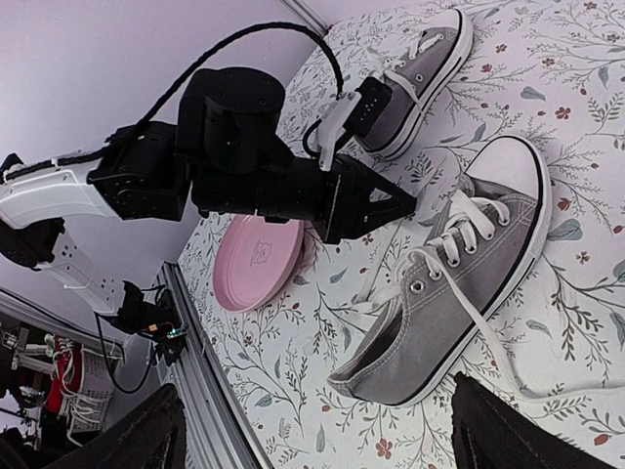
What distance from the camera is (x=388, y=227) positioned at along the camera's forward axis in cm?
34.8

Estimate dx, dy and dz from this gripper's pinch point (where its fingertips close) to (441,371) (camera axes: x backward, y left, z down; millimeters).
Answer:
(-133, -96, 54)

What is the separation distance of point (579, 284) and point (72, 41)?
891mm

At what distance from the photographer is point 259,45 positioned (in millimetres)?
721

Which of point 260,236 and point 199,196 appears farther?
point 260,236

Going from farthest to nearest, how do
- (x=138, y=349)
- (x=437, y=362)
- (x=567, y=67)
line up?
(x=138, y=349) → (x=567, y=67) → (x=437, y=362)

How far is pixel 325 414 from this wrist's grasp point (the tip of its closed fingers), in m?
0.242

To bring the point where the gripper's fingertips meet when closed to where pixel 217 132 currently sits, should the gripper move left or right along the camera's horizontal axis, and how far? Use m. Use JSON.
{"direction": "left", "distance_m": 0.065}

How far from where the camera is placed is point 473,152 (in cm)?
30.7

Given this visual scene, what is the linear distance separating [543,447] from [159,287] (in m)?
0.765

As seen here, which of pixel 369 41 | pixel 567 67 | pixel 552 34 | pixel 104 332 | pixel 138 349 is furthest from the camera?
pixel 104 332

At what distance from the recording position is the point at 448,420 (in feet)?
0.715

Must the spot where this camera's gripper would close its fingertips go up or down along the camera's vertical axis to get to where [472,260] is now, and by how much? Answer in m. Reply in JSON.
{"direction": "up", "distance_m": 0.032}

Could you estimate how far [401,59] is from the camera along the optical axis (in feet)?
1.188

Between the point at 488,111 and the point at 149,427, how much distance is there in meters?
0.380

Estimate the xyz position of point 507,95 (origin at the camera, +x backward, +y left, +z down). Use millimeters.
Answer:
(-299, -211, -149)

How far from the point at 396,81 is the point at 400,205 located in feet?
0.497

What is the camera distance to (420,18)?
0.475 meters

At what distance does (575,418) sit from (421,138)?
1.062ft

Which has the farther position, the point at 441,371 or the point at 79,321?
the point at 79,321

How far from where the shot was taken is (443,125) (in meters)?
0.349

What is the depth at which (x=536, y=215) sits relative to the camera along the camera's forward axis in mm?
211

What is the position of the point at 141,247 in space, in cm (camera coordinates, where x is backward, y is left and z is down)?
(-75.7, 43.2, 3.8)

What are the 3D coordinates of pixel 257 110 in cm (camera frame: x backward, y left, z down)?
(-19.5, 3.5, -7.5)

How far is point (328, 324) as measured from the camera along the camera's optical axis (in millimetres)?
349

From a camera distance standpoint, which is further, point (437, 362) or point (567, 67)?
point (567, 67)

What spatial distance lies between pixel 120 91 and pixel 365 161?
566 millimetres
